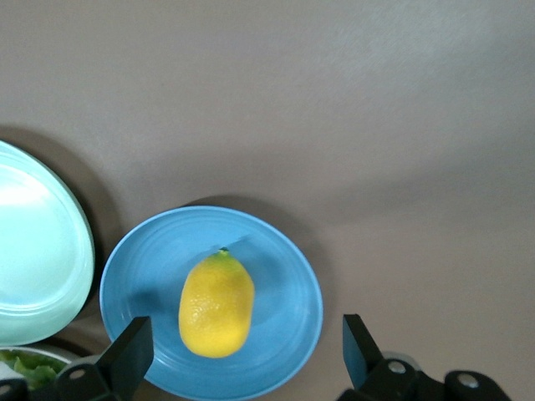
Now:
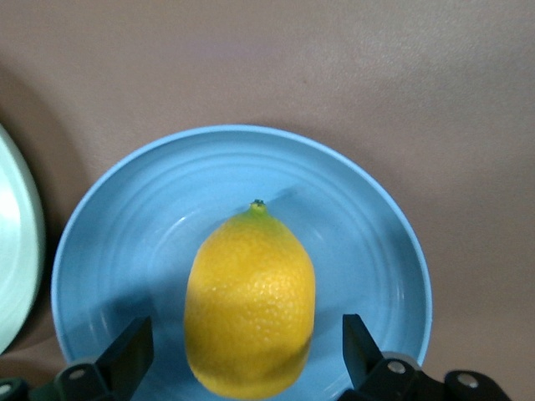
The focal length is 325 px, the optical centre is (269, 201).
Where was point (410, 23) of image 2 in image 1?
[324, 141]
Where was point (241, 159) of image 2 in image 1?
[215, 220]
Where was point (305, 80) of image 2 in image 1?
[258, 170]
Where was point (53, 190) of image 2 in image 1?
[96, 225]
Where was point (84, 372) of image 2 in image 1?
on the gripper
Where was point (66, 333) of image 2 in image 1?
[106, 314]
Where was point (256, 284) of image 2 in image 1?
[218, 299]
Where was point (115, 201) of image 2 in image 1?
[138, 239]
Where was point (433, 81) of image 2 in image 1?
[337, 176]
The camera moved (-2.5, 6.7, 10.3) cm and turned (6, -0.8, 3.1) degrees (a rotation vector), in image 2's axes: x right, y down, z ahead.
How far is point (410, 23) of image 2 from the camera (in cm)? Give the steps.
In image 1: (324, 141)
Lens distortion: small
Corrected for the turn = (324, 141) rotated by (-6, 0.8, -3.1) degrees = (325, 173)
Disparity in y = 173 - 23 = 150 px
Pixels from centre = 173 - 201 = -28 px
Depth = (focal length * move down - pixels from centre * move ahead) / disparity = (325 * 6.7 - (-28) * 10.3) / 150 = (2177.5 - (-288.4)) / 150 = 2465.9 / 150 = 16.4 cm
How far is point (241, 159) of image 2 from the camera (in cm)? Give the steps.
In image 1: (215, 220)
Lens distortion: small
Corrected for the turn = (215, 220) rotated by (-6, 0.8, -3.1) degrees = (221, 257)
Disparity in y = 257 - 159 = 98 px
Pixels from centre = 257 - 201 = 56 px
Depth = (focal length * move down - pixels from centre * move ahead) / disparity = (325 * 6.7 - 56 * 10.3) / 98 = (2177.5 - 576.8) / 98 = 1600.7 / 98 = 16.3 cm
